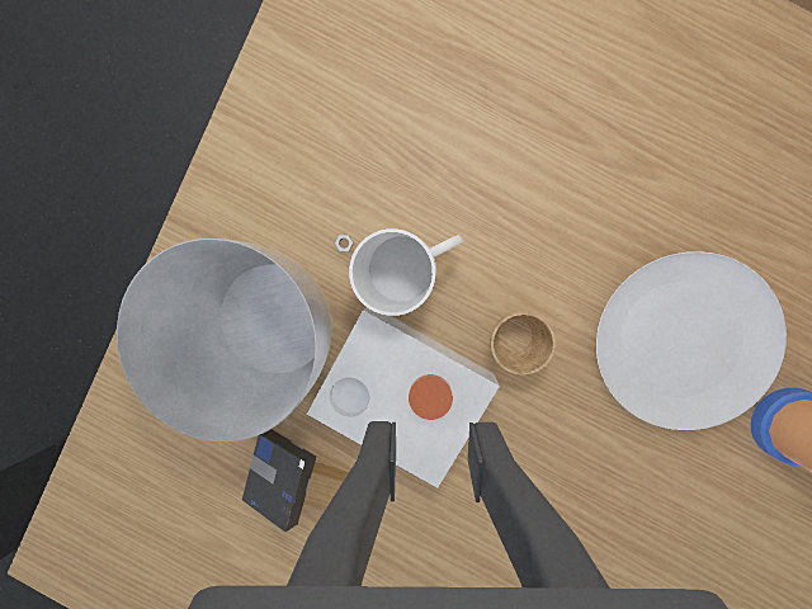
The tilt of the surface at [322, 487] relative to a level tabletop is 0°.
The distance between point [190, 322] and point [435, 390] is 30.2 cm.
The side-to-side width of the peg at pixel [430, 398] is 5.0 cm.
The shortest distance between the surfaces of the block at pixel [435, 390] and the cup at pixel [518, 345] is 2.0 cm.
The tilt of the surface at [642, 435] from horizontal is 0°.
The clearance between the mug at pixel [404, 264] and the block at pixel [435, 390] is 1.5 cm.
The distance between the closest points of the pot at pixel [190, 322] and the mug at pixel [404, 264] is 3.7 cm.
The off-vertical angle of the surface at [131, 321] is 1°.
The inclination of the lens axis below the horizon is 82°.
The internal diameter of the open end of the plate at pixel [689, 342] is 20.9 cm.
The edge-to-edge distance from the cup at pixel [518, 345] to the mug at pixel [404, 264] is 8.4 cm.
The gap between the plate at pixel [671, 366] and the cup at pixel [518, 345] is 5.9 cm.
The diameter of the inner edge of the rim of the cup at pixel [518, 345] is 6.5 cm.
